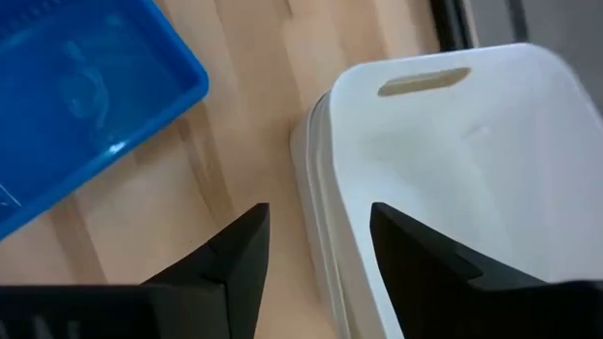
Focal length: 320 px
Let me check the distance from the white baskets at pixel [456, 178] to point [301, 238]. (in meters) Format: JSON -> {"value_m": 0.144}
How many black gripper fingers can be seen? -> There are two black gripper fingers.
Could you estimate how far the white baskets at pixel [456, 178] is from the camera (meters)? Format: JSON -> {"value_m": 0.278}
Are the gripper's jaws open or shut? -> The gripper's jaws are open.
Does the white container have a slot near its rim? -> Yes, it does.
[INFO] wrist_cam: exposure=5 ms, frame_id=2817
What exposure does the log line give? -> The log line gives an exposure of 5 ms.
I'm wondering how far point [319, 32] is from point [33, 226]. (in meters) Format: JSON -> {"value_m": 0.252}
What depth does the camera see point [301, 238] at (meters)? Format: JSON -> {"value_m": 0.260}
